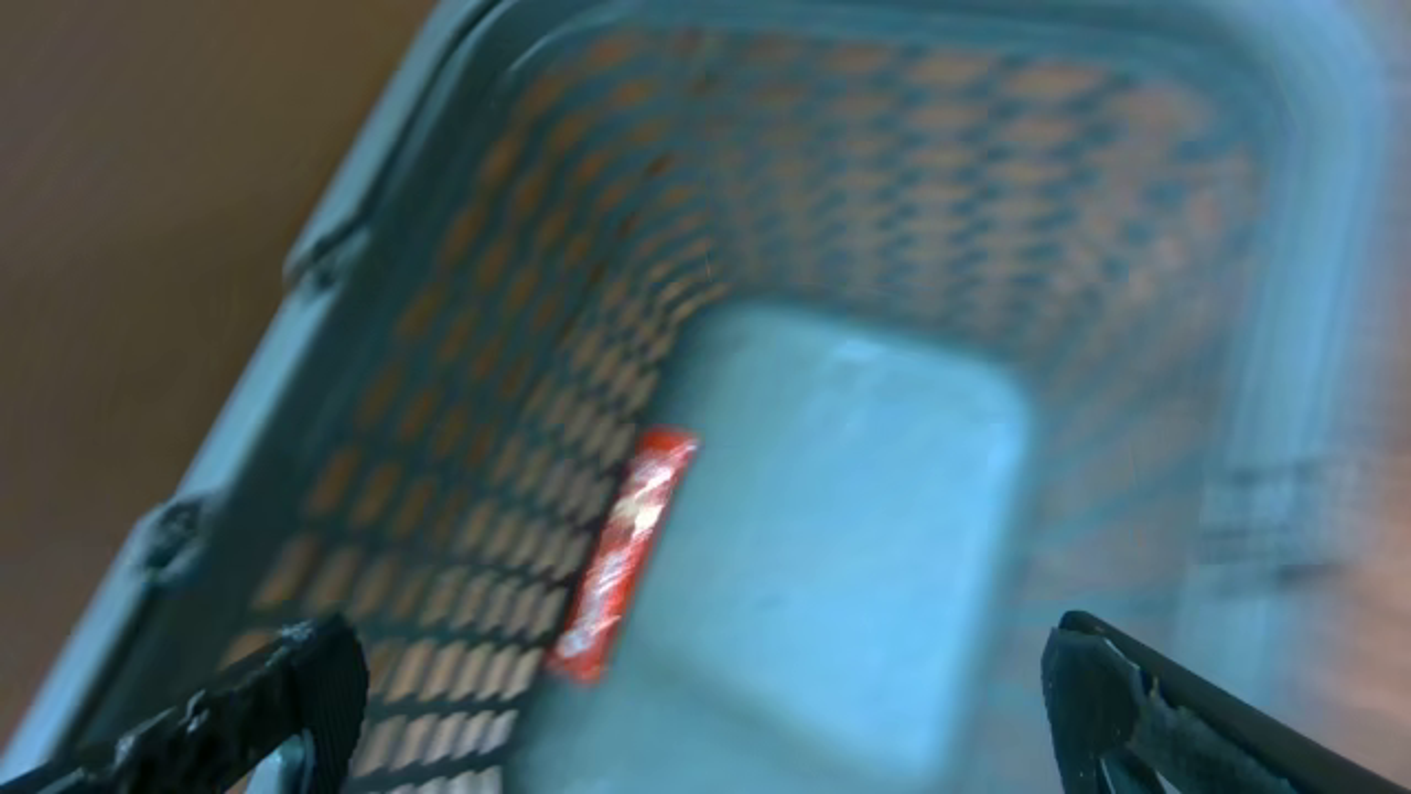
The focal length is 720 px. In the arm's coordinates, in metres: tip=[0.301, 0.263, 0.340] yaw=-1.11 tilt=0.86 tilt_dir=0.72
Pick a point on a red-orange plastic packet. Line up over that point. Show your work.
Red-orange plastic packet: at (664, 453)
Going straight down, the gripper lands at: (871, 667)
Error right in the image ~ -0.118 m
Error up in the image ~ 0.125 m
Image right, in the arm's axes = (cos(yaw), sin(yaw)) = (cos(-1.11), sin(-1.11)) = (0.445, -0.896)
Image up, in the arm's axes = (-sin(yaw), cos(yaw)) = (0.896, 0.445)
Move = error right * image right + error up * image up = -0.118 * (0.445, -0.896) + 0.125 * (0.896, 0.445) = (0.059, 0.161) m
Goal = tip + move = (0.301, 0.263) + (0.059, 0.161) = (0.360, 0.424) m
Length of the move = sqrt(0.059**2 + 0.161**2) = 0.171 m
Already lined up (within 0.02 m)? 0.171 >= 0.02, so no
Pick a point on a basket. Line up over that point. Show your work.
Basket: at (1006, 201)
Going straight down, the gripper lands at: (871, 667)
Error right in the image ~ 0.077 m
Error up in the image ~ 0.176 m
Image right, in the arm's axes = (cos(yaw), sin(yaw)) = (cos(-1.11), sin(-1.11)) = (0.445, -0.896)
Image up, in the arm's axes = (-sin(yaw), cos(yaw)) = (0.896, 0.445)
Move = error right * image right + error up * image up = 0.077 * (0.445, -0.896) + 0.176 * (0.896, 0.445) = (0.192, 0.009) m
Goal = tip + move = (0.301, 0.263) + (0.192, 0.009) = (0.493, 0.272) m
Length of the move = sqrt(0.192**2 + 0.009**2) = 0.192 m
Already lined up (within 0.02 m)? 0.192 >= 0.02, so no
